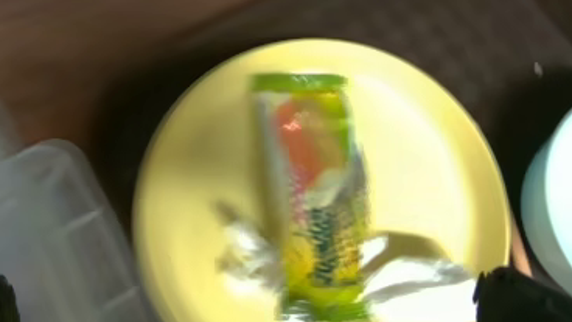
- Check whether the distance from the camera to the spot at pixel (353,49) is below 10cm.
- nope
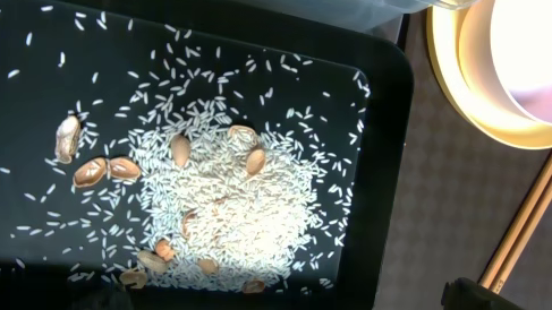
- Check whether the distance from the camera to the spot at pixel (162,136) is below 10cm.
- nope
